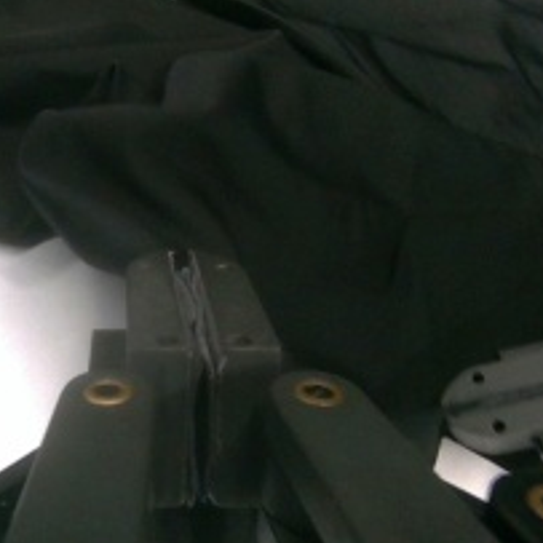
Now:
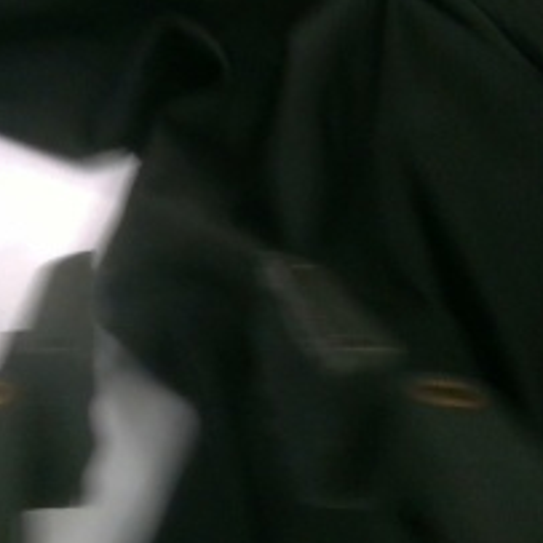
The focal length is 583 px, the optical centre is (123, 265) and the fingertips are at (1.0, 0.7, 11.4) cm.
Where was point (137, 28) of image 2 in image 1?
[74, 110]
